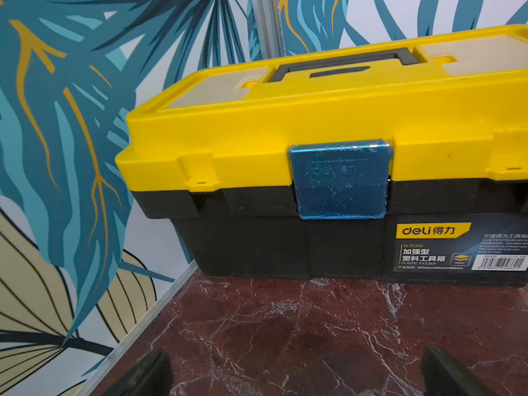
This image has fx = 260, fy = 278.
<question>For the hand to aim right at the toolbox near <414, 160>, up or down according to its camera?</question>
<answer>Up</answer>
<question>Is the gripper going to be short of the toolbox near <414, 160> even after moving 0.18 m in the direction it points?</question>
<answer>Nope</answer>
<question>Does the end effector need a leftward or rightward shift to align with the toolbox near <414, 160>?</question>
<answer>Right</answer>
